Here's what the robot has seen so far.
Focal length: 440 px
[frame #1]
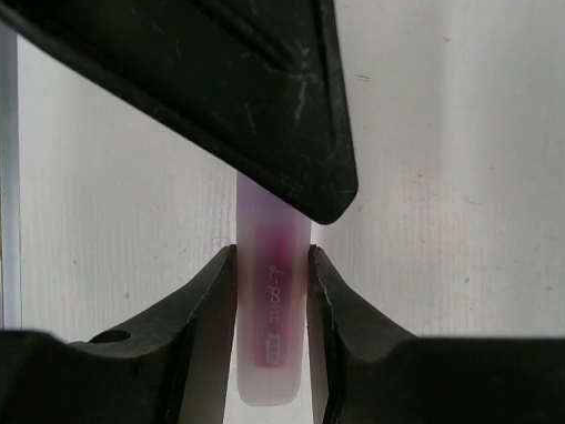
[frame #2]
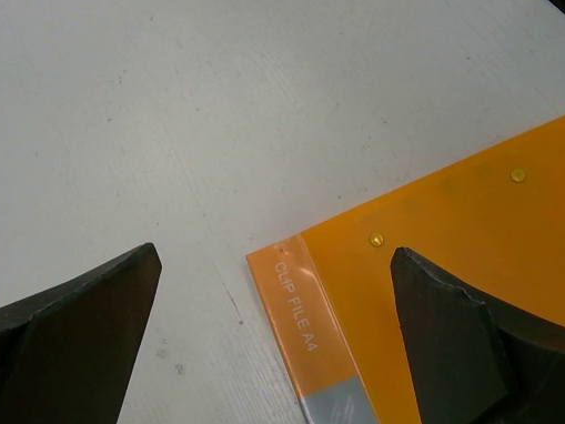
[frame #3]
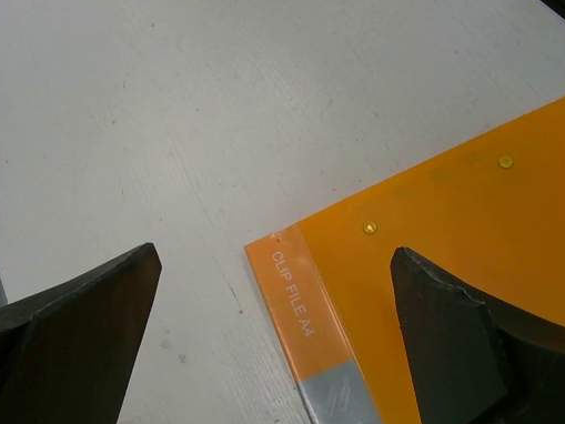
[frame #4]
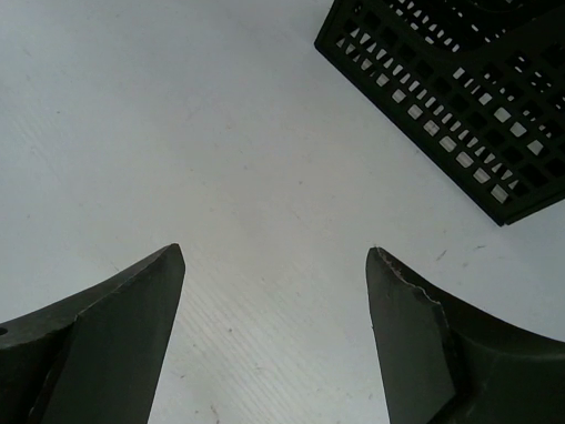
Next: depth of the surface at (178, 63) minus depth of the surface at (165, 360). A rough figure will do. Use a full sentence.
Compared with the surface at (165, 360), the surface at (178, 63) is farther from the lens by 9 cm.

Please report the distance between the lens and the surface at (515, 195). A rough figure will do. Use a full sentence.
The z-distance from the camera to the surface at (515, 195) is 38 cm.

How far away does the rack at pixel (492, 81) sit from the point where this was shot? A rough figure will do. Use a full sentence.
The rack at pixel (492, 81) sits 33 cm from the camera.

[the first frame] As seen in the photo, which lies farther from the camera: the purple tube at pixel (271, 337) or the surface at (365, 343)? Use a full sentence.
Between the purple tube at pixel (271, 337) and the surface at (365, 343), the one lying at greater depth is the purple tube at pixel (271, 337).

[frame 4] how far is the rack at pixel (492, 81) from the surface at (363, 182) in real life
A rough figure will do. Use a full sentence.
In the real scene, the surface at (363, 182) and the rack at pixel (492, 81) are separated by 13 cm, point to point.

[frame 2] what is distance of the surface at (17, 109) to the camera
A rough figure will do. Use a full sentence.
The distance from the camera to the surface at (17, 109) is 35 cm.

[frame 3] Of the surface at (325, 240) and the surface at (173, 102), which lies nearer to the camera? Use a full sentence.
Between the surface at (325, 240) and the surface at (173, 102), the one closer to the camera is the surface at (325, 240).

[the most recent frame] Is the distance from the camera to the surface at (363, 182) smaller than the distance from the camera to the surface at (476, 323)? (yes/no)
No.

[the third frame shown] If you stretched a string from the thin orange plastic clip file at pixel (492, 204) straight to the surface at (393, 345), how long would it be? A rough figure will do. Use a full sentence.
The real-world distance between the thin orange plastic clip file at pixel (492, 204) and the surface at (393, 345) is approximately 10 cm.

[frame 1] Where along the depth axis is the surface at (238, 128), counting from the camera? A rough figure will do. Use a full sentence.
The estimated depth of the surface at (238, 128) from the camera is 9 cm.

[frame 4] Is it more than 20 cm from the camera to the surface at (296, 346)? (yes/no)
Yes.

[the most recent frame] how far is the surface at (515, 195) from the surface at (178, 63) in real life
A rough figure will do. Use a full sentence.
Measured in 3D, the distance from the surface at (178, 63) to the surface at (515, 195) is 32 cm.

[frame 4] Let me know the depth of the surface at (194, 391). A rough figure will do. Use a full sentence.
Relative to the camera, the surface at (194, 391) sits at a depth of 29 cm.

